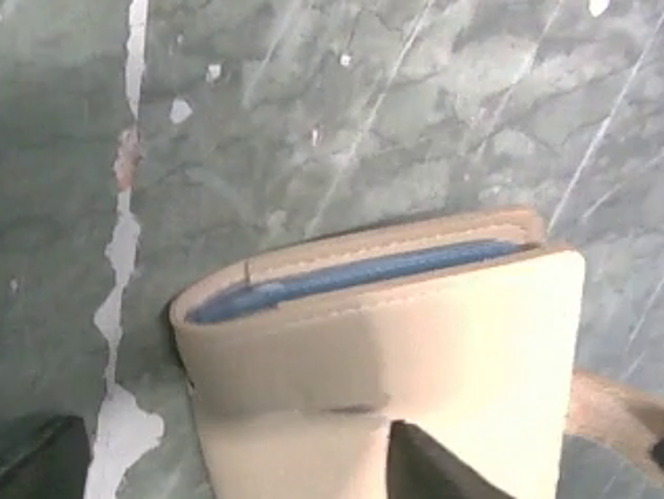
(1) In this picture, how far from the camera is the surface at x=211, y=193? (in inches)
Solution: About 5.9 in.
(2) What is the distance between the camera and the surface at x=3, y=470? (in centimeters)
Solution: About 10.5 cm.
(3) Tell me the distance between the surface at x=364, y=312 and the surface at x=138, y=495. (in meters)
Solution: About 0.063 m.
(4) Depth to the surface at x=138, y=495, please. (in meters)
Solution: About 0.164 m.
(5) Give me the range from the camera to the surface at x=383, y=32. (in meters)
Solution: About 0.162 m.
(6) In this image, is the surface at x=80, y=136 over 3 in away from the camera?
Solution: Yes.
